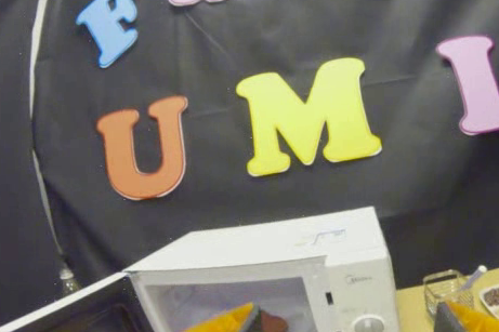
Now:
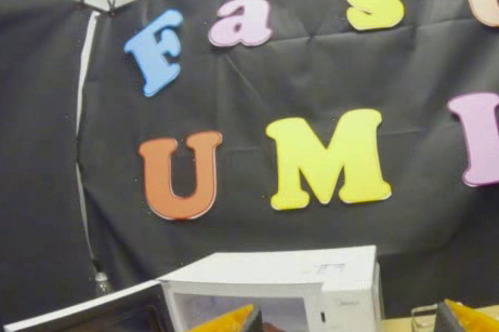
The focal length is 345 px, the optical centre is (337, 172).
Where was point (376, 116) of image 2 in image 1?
[358, 64]
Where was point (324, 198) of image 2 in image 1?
[306, 159]
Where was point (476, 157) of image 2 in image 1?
[472, 103]
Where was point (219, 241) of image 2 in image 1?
[193, 218]
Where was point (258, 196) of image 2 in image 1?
[232, 162]
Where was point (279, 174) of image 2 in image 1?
[254, 136]
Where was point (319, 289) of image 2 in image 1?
[321, 265]
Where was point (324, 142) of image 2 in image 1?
[302, 96]
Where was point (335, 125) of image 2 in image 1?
[313, 78]
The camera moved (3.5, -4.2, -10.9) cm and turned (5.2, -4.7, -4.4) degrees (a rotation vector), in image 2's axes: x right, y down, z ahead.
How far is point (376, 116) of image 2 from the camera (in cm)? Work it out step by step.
Match in image 1: (358, 64)
Lens distortion: too large to triangulate
Depth ≈ 100.7 cm
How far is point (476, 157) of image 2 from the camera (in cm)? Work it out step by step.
Match in image 1: (472, 103)
Lens distortion: too large to triangulate
Depth ≈ 94.3 cm
